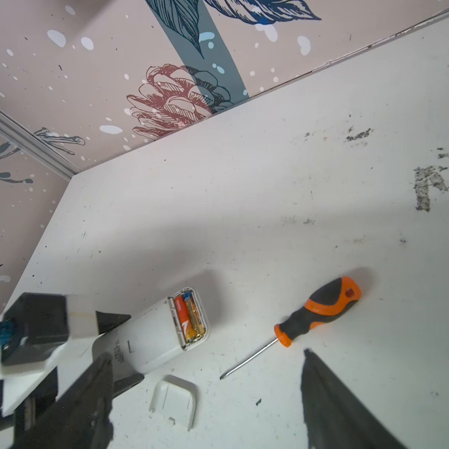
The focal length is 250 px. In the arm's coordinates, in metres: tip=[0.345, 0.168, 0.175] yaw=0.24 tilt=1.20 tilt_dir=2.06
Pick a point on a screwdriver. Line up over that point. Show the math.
Screwdriver: pixel (330, 301)
Going straight down, the gripper lands at: (311, 398)
Offset right in the image ≈ 0.036 m
Offset up in the image ≈ 0.060 m
Image right, in the arm's axes = (cos(yaw), sin(yaw)) = (cos(0.24), sin(0.24)) = (0.971, 0.238)
Image up, in the arm's axes = (-sin(yaw), cos(yaw)) = (-0.238, 0.971)
Move = offset right * image right + offset up * image up = 0.036 * (0.971, 0.238) + 0.060 * (-0.238, 0.971) = (0.021, 0.067) m
Target = tip + move = (0.345, 0.168) + (0.021, 0.067) = (0.366, 0.235) m
Length of the move = sqrt(0.021^2 + 0.067^2) = 0.070 m
Lined up before moving (within 0.02 m)? 0.070 >= 0.02, so no
